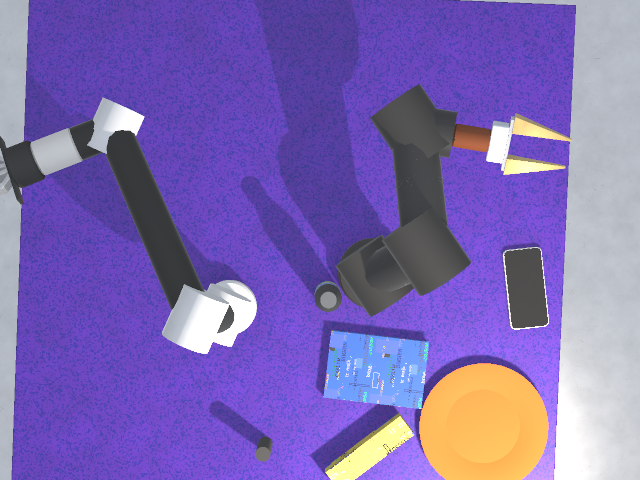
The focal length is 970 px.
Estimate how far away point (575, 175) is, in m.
2.58
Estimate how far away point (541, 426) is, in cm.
190.9
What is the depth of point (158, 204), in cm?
163.1
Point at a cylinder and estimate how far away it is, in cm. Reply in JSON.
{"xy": [264, 449], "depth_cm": 183.5}
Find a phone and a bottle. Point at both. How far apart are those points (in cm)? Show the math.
Phone: at (525, 288), depth ≈ 191.0 cm
Bottle: at (328, 296), depth ≈ 176.4 cm
Gap across the image ≈ 39.1 cm
Depth gap = 191.0 - 176.4 = 14.6 cm
Total distance = √(gap across the image² + depth gap²) = √(39.1² + 14.6²) = 41.7 cm
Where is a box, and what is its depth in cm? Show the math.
Location: (370, 450)
Edges: (361, 441), (376, 461)
Apparent size = √((376 - 361)² + (461 - 441)²) = 25 px
Actual size ≈ 4.9 cm
Depth = focal length × actual size / apparent size = 970 × 4.9 / 25 = 190.1 cm
